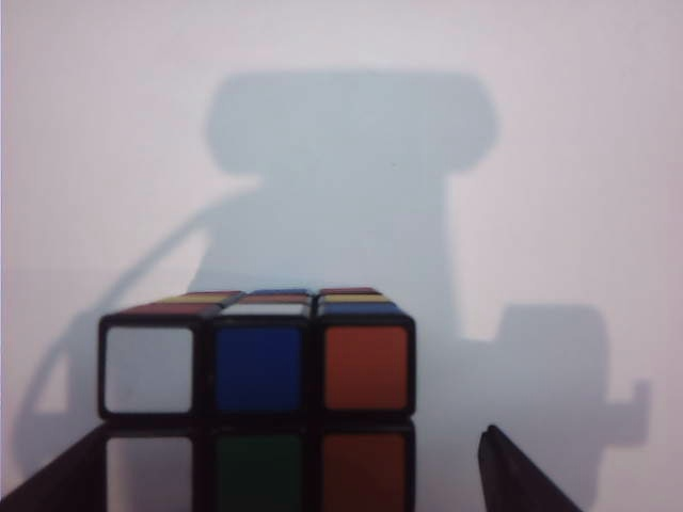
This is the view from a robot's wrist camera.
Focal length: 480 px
For the gripper to line up with the cube @ 259,395, what vertical move in the gripper's own frame is needed? (in millimeters) No need to be exact. Spell it out. -> seventeen millimetres up
I need to line up with the cube @ 259,395. How far sideways? (in millimeters) No need to be exact. Spell it out. -> six millimetres left
